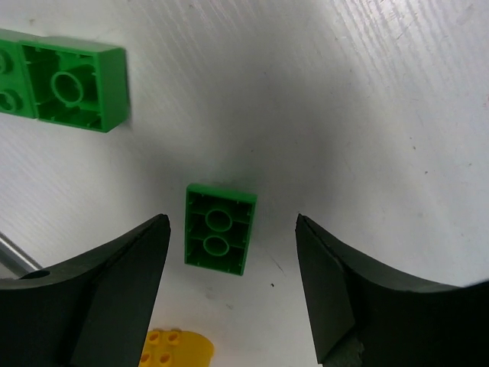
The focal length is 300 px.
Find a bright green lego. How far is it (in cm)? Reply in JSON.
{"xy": [219, 213], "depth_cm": 14.5}
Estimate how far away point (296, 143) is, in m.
0.137
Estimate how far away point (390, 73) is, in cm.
11.6
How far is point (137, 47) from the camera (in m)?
0.126
